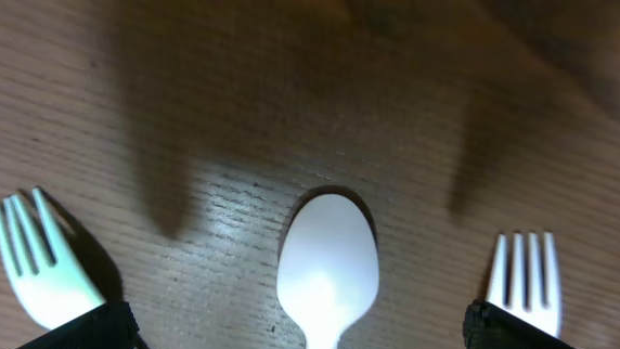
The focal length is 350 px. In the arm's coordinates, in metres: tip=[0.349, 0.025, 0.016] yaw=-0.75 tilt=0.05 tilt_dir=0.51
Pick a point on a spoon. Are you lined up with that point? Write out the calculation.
Spoon: at (327, 286)
Going straight down, the gripper lands at: (291, 271)
Offset right in the image ≈ 0.012 m
Offset up in the image ≈ -0.004 m
Image right, in the arm's axes = (cos(yaw), sin(yaw)) = (cos(-0.75), sin(-0.75)) = (0.732, -0.682)
Image up, in the arm's axes = (-sin(yaw), cos(yaw)) = (0.682, 0.732)
Move = offset right × image right + offset up × image up = 0.012 × (0.732, -0.682) + (-0.004) × (0.682, 0.732) = (0.006, -0.011) m
Target = tip + move = (0.349, 0.025) + (0.006, -0.011) = (0.355, 0.014) m
Length of the move = √(0.006² + (-0.011)²) = 0.013 m
Lined up (within 0.02 m)? 0.013 < 0.02, so yes
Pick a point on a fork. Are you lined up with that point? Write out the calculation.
Fork: at (537, 309)
Going straight down, the gripper lands at: (291, 271)
Offset right in the image ≈ 0.083 m
Offset up in the image ≈ -0.013 m
Image right, in the arm's axes = (cos(yaw), sin(yaw)) = (cos(-0.75), sin(-0.75)) = (0.732, -0.682)
Image up, in the arm's axes = (-sin(yaw), cos(yaw)) = (0.682, 0.732)
Move = offset right × image right + offset up × image up = 0.083 × (0.732, -0.682) + (-0.013) × (0.682, 0.732) = (0.052, -0.066) m
Target = tip + move = (0.349, 0.025) + (0.052, -0.066) = (0.401, -0.041) m
Length of the move = √(0.052² + (-0.066)²) = 0.084 m
Lined up (within 0.02 m)? 0.084 ≥ 0.02, so no
